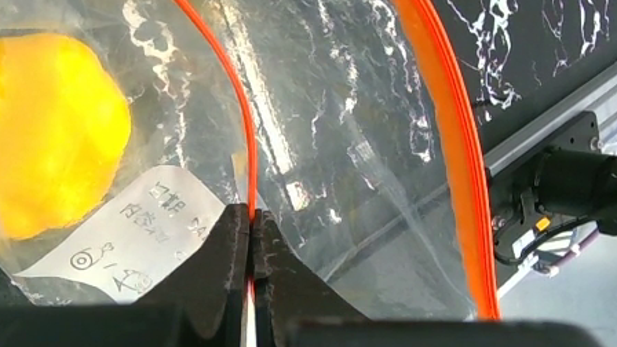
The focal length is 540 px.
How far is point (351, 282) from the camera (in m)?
0.428
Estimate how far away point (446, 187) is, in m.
0.479
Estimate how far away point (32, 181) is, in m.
0.258
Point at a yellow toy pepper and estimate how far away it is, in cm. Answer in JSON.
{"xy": [32, 102], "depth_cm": 25.9}
